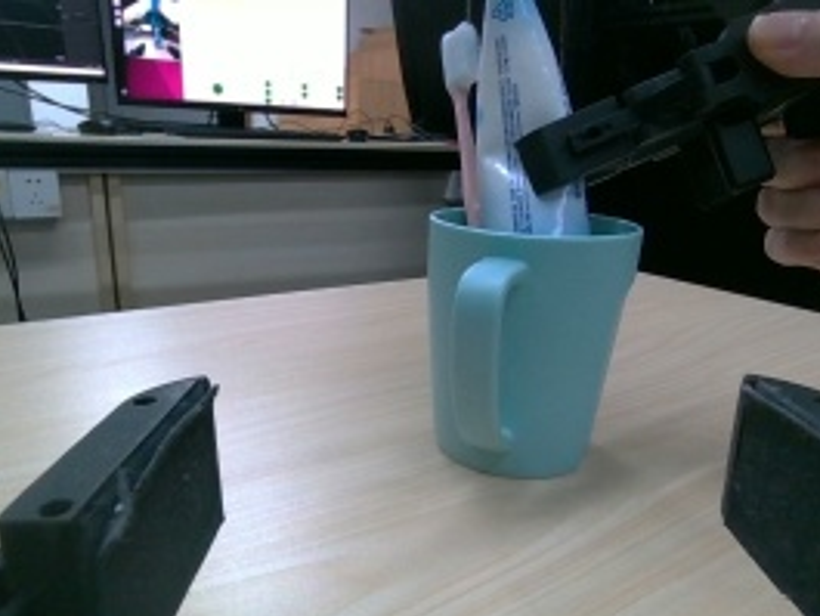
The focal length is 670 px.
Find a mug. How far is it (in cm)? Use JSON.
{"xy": [527, 289], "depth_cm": 24.0}
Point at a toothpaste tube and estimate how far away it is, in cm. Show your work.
Pixel: (521, 85)
Opposite edges: (478, 121), (564, 115)
Size in the image = √((564 − 478)² + (121 − 115)²) = 86 px
Physical size ≈ 3.4 cm
Depth = focal length × physical size ÷ size in the image = 670 × 3.4 ÷ 86 = 26.5 cm
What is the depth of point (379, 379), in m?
0.381
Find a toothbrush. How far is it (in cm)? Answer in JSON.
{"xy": [456, 47], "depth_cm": 26.8}
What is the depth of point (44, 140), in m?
1.097
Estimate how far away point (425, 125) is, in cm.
162.7
